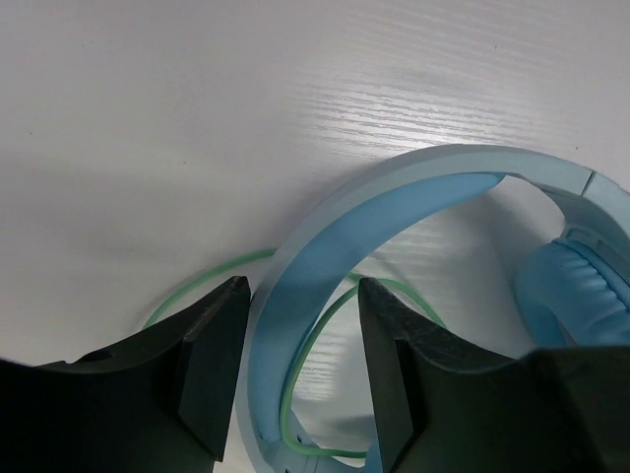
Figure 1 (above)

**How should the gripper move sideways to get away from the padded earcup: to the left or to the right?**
left

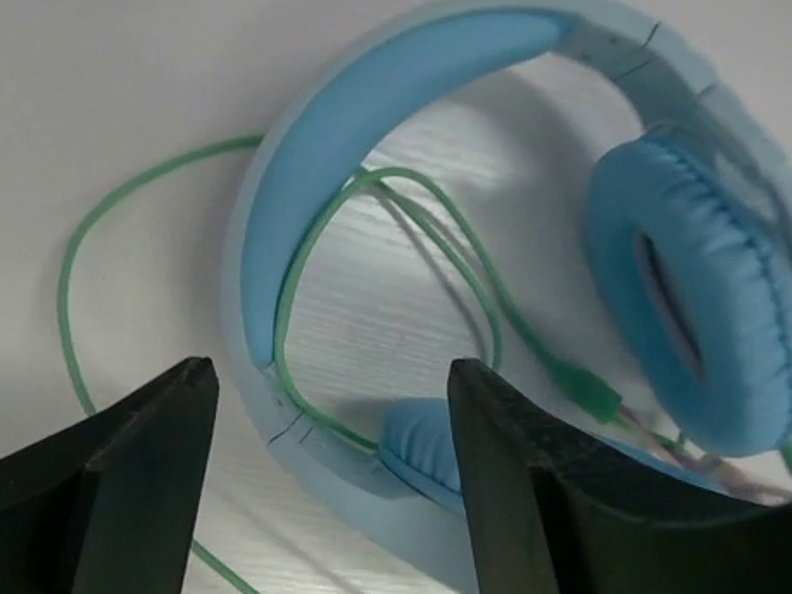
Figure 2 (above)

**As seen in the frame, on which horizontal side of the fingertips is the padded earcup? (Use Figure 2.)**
right

